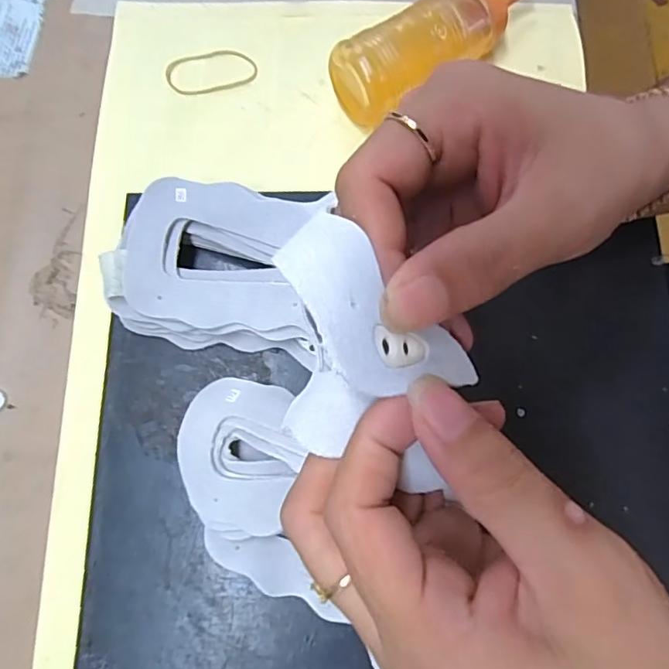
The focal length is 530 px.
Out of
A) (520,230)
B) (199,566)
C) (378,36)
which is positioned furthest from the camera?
(378,36)

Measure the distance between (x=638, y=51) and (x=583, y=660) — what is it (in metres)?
1.432

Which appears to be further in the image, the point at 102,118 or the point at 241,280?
the point at 102,118

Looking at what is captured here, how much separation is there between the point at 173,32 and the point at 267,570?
1.111 ft

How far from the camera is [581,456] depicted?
0.276 meters

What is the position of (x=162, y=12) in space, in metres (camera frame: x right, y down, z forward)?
(-0.119, -0.222, 0.354)

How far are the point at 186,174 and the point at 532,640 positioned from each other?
0.300 meters

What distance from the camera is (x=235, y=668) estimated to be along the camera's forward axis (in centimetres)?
25.8

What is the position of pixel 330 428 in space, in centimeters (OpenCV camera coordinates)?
(-0.1, 2.6, 15.2)

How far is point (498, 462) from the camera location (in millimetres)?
130

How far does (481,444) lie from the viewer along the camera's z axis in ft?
0.437

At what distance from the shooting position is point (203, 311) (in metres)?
0.269

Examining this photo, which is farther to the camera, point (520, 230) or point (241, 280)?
point (241, 280)

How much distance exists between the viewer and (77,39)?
349 millimetres

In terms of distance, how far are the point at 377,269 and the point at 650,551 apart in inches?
9.11

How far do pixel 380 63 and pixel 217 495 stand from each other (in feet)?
0.821

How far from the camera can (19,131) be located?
1.098ft

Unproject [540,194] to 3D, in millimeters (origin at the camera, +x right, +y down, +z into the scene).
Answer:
(55, -37, 139)

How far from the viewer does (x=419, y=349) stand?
0.481 ft

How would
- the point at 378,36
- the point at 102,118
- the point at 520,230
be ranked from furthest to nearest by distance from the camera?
1. the point at 102,118
2. the point at 378,36
3. the point at 520,230

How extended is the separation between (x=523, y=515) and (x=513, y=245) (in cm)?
6.5

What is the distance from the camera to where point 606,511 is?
271 mm

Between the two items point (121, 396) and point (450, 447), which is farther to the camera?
point (121, 396)
